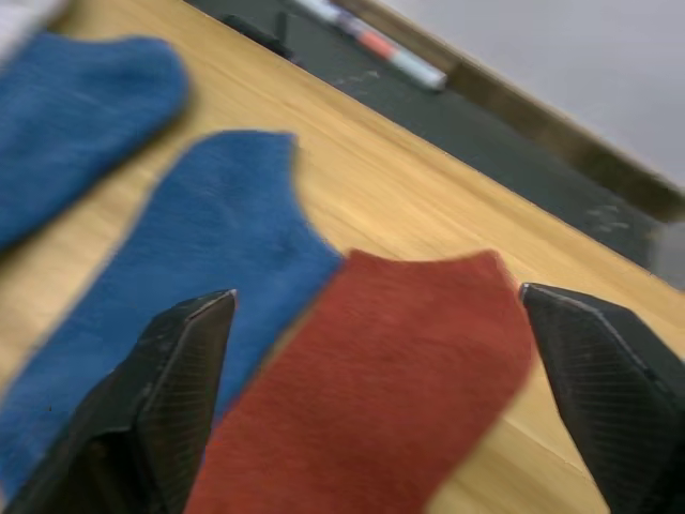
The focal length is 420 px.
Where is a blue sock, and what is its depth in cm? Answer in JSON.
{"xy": [81, 102], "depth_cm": 21.3}
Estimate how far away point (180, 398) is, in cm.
7.0
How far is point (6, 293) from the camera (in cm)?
17.5
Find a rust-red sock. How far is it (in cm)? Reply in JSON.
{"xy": [408, 361], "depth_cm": 17.8}
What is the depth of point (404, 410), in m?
0.17
